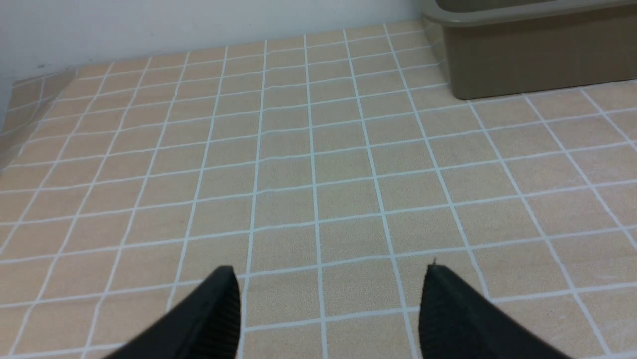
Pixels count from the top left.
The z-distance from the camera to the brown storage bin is 0.362 meters.
